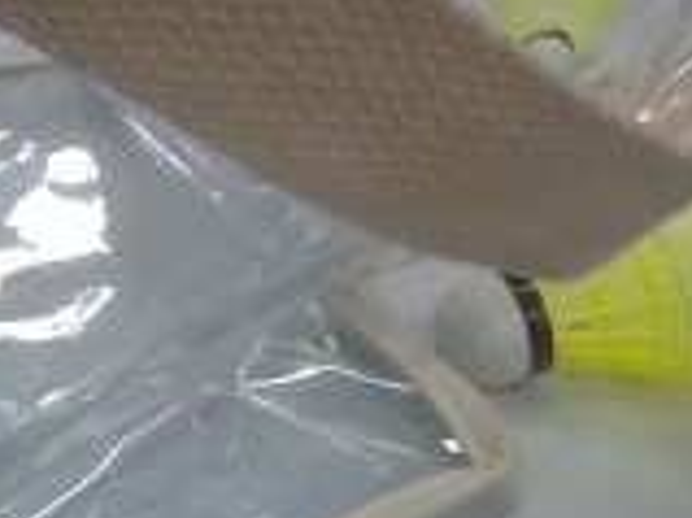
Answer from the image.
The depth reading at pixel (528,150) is four inches.
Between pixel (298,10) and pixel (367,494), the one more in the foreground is pixel (298,10).
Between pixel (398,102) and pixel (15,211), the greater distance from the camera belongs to pixel (15,211).
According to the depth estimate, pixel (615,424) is nine inches from the camera.
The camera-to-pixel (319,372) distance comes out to nine inches.
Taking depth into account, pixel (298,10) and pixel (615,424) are seven inches apart.
